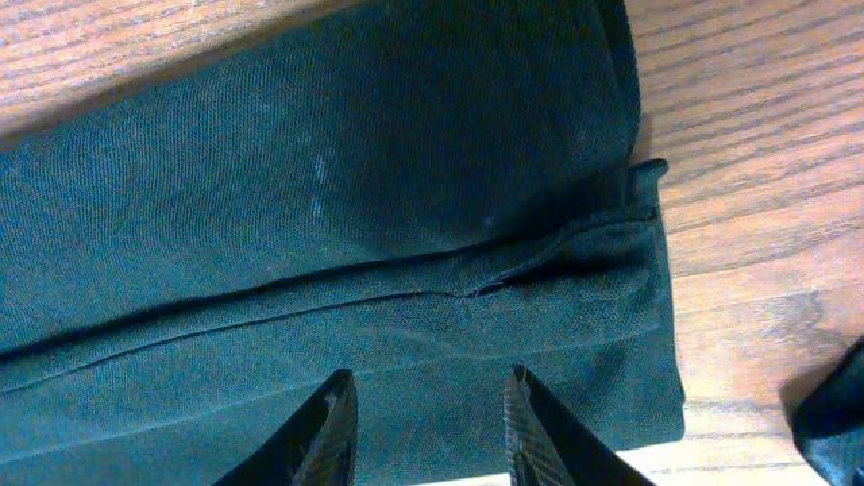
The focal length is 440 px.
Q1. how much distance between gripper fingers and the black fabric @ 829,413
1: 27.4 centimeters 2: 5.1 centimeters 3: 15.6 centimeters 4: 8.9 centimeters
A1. 3

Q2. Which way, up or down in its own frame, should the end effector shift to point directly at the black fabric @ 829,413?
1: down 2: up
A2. 1

